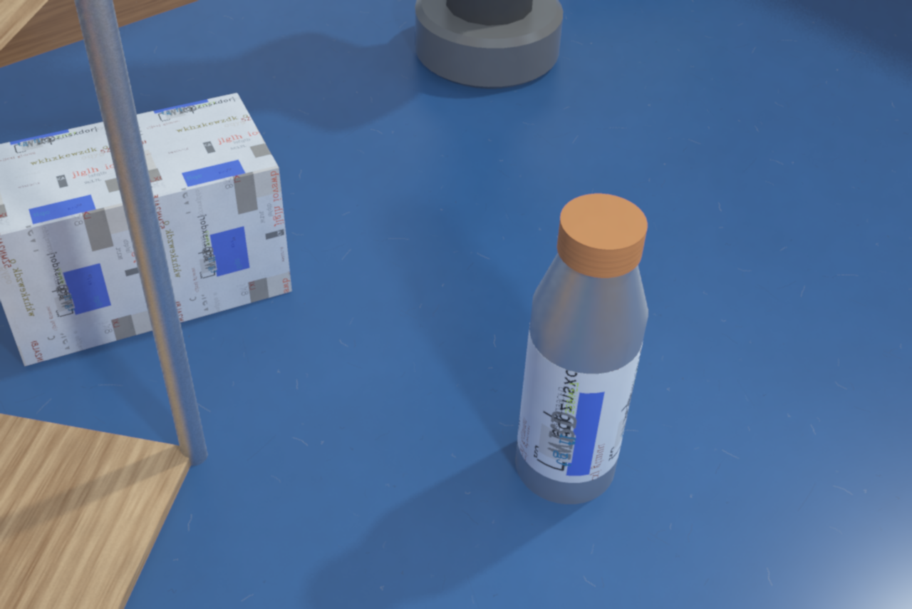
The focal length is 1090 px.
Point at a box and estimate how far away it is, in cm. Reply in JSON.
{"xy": [87, 239], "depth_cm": 46.9}
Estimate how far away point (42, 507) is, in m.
0.44
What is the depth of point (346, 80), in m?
0.68
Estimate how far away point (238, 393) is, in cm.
49.2
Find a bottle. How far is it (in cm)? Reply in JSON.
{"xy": [583, 351], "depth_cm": 39.0}
